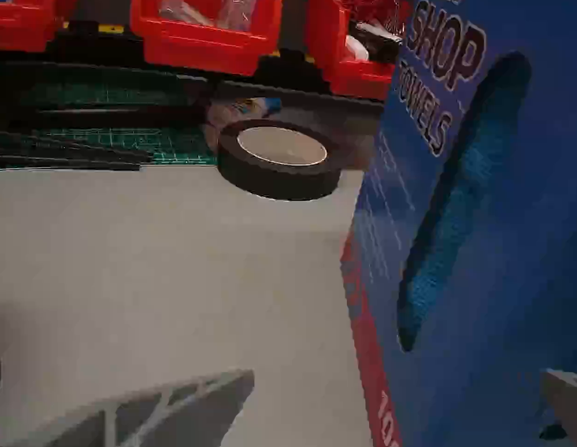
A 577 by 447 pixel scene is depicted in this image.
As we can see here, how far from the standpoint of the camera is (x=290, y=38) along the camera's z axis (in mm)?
498

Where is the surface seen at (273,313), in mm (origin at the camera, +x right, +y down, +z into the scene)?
(-10, 53, 269)

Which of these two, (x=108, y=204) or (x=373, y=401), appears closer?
(x=373, y=401)

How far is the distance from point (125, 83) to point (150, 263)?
1.049ft

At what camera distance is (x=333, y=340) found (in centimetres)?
25.6

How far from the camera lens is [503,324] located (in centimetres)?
11.4

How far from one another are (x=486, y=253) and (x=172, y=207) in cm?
26.5

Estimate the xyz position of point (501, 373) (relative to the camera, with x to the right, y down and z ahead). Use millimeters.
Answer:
(62, 45, 121)

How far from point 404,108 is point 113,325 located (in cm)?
18.6

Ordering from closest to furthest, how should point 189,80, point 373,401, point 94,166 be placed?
point 373,401
point 94,166
point 189,80

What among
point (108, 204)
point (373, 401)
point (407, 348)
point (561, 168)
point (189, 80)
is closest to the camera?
point (561, 168)

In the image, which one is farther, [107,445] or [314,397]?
[314,397]

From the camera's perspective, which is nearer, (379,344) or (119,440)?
(119,440)

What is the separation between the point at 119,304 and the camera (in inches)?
10.17

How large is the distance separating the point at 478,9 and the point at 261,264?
0.677ft

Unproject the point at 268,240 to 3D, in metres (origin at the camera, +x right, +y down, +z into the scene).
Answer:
(-0.015, 0.012, 0.331)

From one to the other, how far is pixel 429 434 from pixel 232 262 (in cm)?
18.6

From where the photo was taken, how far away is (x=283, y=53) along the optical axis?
22.55 inches

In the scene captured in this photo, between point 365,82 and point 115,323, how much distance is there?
0.876ft

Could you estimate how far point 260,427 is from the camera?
205mm

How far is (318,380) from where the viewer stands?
231 millimetres

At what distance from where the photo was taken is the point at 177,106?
46.5 cm

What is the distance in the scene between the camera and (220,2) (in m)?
0.46
